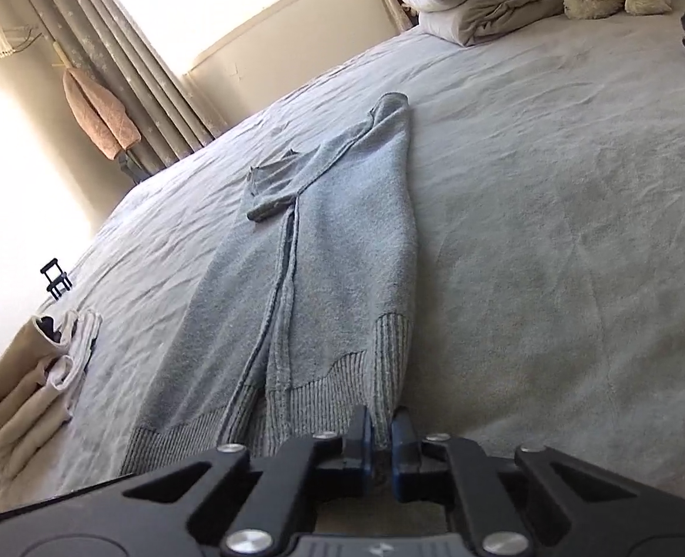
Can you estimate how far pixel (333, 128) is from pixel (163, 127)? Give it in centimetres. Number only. 229.8
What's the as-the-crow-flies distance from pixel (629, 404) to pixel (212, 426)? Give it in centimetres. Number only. 19.3
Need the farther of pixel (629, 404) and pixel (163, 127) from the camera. pixel (163, 127)
